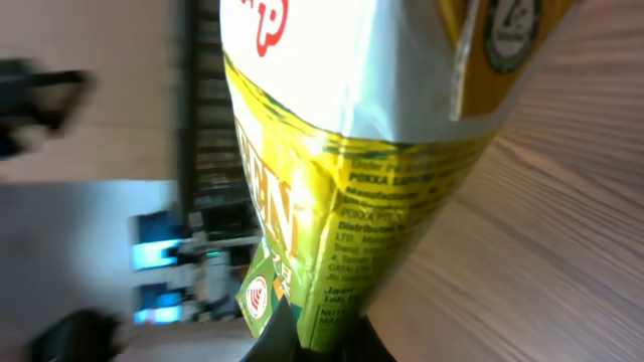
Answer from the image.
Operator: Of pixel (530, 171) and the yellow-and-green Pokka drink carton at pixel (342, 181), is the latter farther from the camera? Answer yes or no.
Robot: No
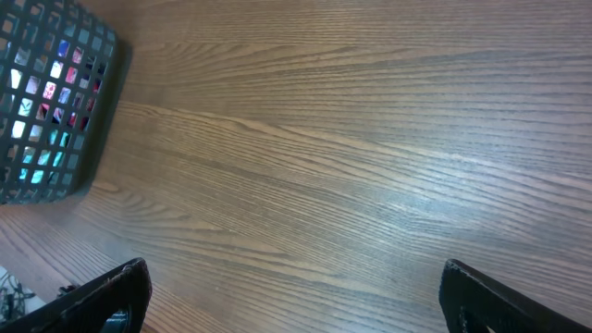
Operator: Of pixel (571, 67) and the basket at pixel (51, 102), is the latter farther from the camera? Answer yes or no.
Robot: Yes
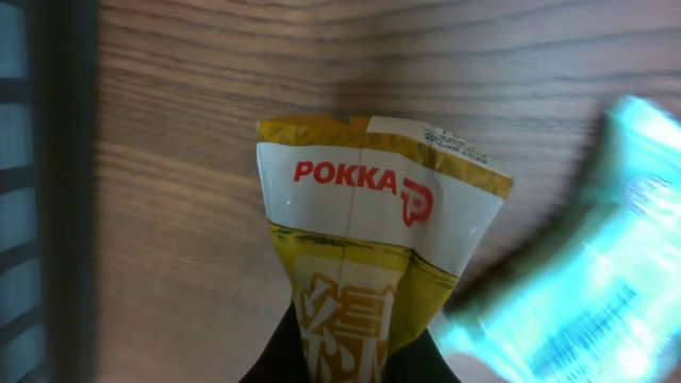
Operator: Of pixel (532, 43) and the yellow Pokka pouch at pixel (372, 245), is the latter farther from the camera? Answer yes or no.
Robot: No
